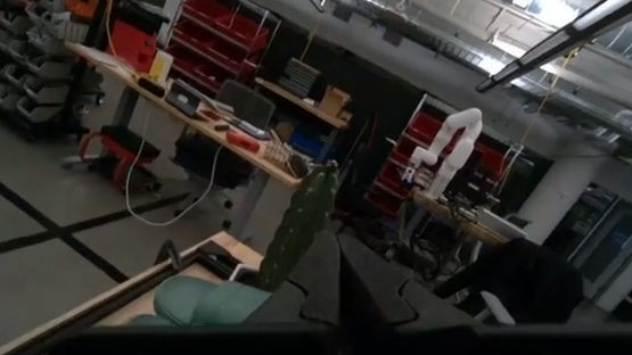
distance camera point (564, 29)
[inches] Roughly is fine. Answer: 105
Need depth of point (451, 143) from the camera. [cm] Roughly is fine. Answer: 246
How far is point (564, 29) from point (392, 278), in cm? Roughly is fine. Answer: 329
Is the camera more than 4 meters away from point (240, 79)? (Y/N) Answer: Y
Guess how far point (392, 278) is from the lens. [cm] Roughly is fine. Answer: 7
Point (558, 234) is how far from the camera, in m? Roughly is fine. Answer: 5.05
